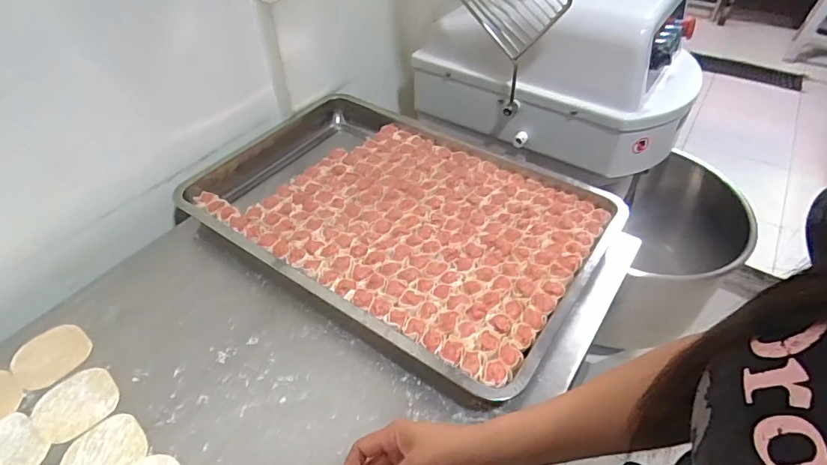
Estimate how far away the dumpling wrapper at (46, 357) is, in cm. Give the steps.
Edge pixels: (15, 379), (85, 333)
Real span ≈ 10.4 cm
Apparent span = √((85 - 15)² + (379 - 333)²) = 84 px
Focal length ≈ 480 px
Depth = focal length · real span / apparent span = 480 · 10.4 / 84 = 59.4 cm
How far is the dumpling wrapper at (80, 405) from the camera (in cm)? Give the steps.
Edge pixels: (37, 430), (113, 379)
Real span ≈ 10.4 cm
Apparent span = √((113 - 37)² + (430 - 379)²) = 92 px
Depth = focal length · real span / apparent span = 480 · 10.4 / 92 = 54.3 cm
